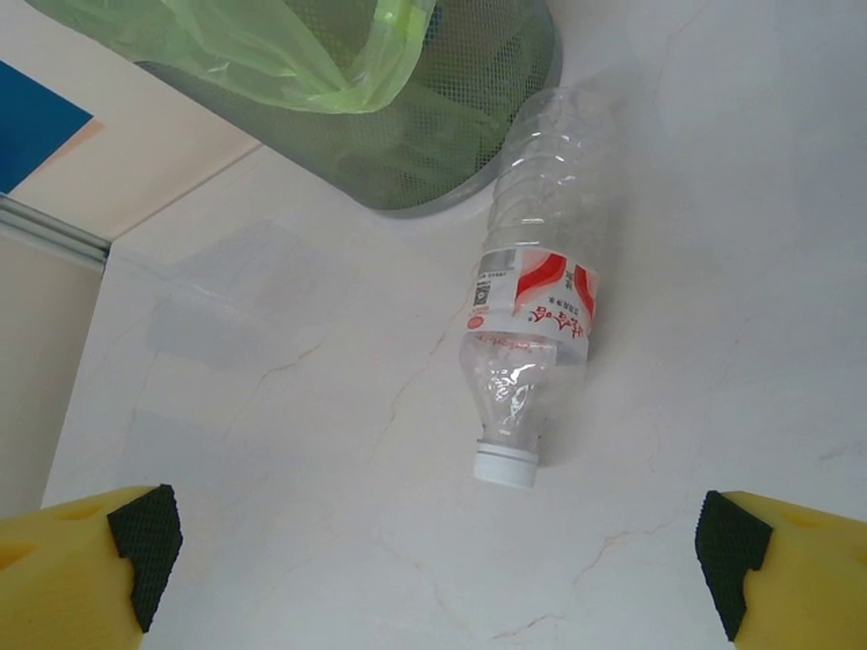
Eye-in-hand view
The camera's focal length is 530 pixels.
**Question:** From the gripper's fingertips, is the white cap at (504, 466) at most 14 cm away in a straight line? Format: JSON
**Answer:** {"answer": false}

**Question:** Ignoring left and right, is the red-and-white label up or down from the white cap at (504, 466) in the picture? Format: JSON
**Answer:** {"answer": "up"}

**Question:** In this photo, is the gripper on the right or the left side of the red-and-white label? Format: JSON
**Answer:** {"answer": "left"}

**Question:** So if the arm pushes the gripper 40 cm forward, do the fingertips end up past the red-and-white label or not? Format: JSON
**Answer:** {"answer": true}

